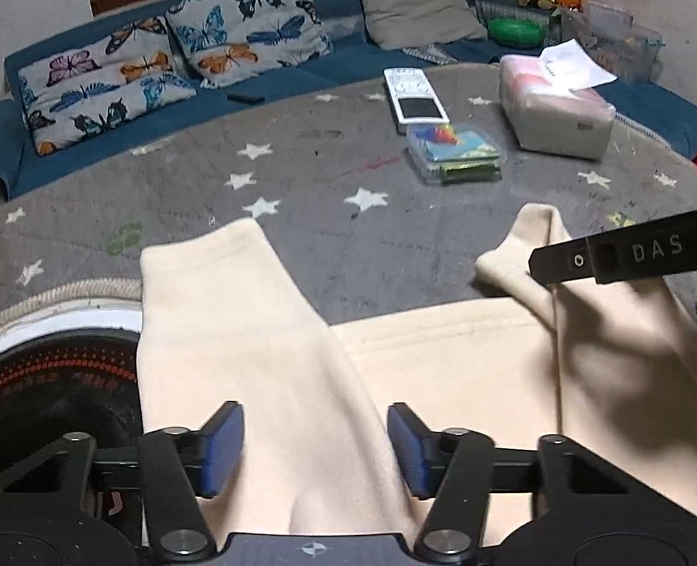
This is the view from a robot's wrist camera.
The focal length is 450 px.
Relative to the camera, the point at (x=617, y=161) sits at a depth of 35.1 cm.
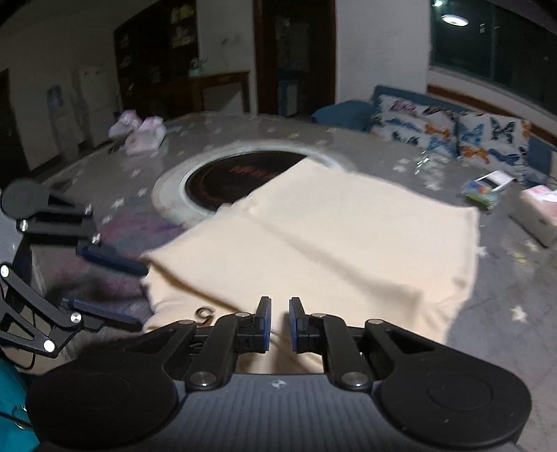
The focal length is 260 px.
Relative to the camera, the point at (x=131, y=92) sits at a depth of 320.7 cm.
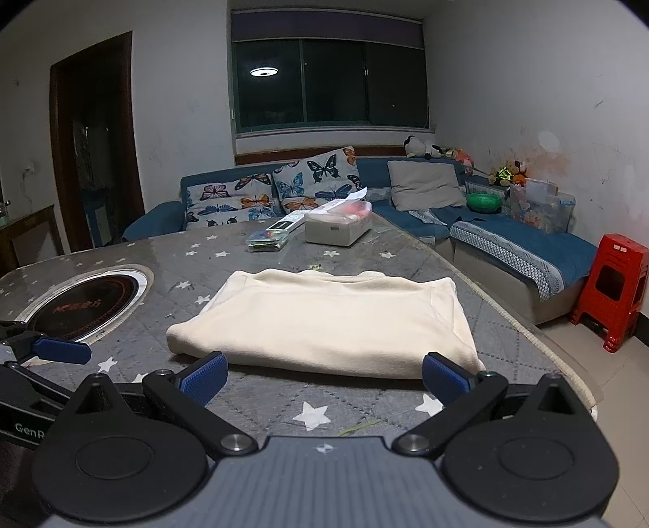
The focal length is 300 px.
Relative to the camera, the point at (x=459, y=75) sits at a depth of 217.1 cm.
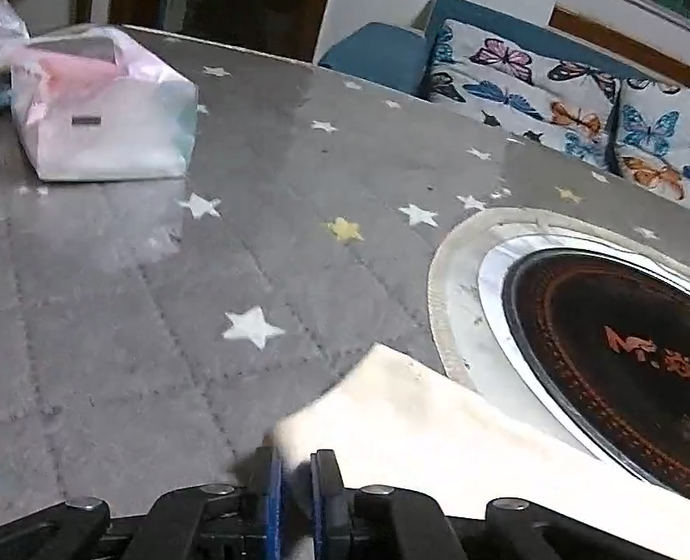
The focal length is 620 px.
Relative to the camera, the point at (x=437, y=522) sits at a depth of 9.2 cm.
